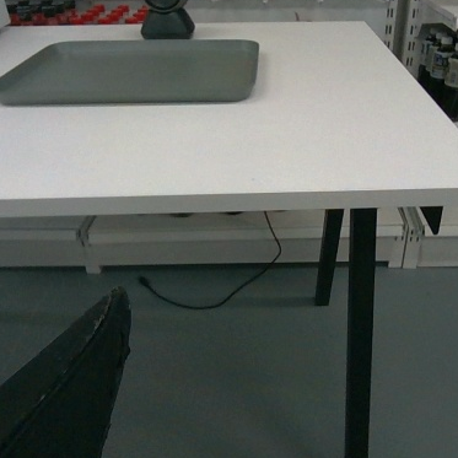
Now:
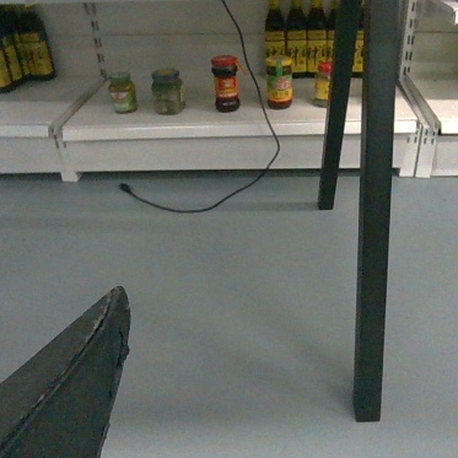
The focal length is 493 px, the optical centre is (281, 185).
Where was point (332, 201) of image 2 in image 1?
[328, 297]
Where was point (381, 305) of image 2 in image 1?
[363, 439]
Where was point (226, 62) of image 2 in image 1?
hidden
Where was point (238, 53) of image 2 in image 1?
hidden
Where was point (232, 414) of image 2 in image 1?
out of view
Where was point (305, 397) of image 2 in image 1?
out of view
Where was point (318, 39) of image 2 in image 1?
hidden
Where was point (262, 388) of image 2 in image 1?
out of view
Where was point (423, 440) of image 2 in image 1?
out of view
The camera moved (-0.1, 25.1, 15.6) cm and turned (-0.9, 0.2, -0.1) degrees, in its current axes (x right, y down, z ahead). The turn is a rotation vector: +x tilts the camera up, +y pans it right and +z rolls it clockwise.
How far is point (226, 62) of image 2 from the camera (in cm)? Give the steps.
Match in image 1: hidden, so can't triangulate
Estimated depth: about 123.3 cm
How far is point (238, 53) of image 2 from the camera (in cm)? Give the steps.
Match in image 1: hidden, so can't triangulate
Estimated depth: about 153.2 cm
